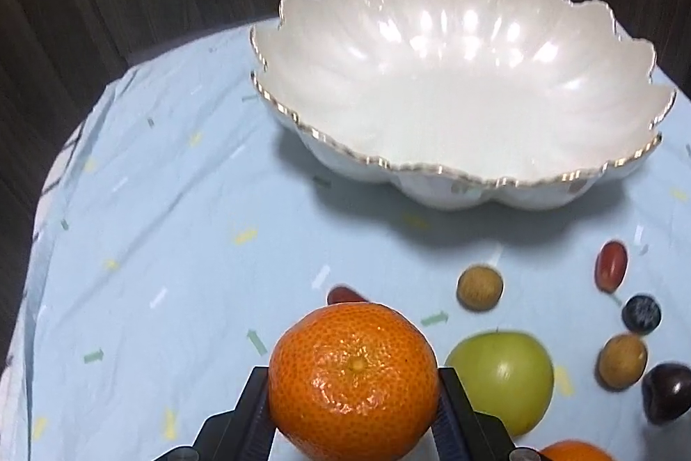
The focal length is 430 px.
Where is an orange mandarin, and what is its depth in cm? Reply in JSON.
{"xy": [353, 386], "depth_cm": 9.6}
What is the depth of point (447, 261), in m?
0.231
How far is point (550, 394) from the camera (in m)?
0.157
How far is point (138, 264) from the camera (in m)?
0.246
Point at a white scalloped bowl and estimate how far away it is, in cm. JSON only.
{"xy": [623, 90], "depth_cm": 24.7}
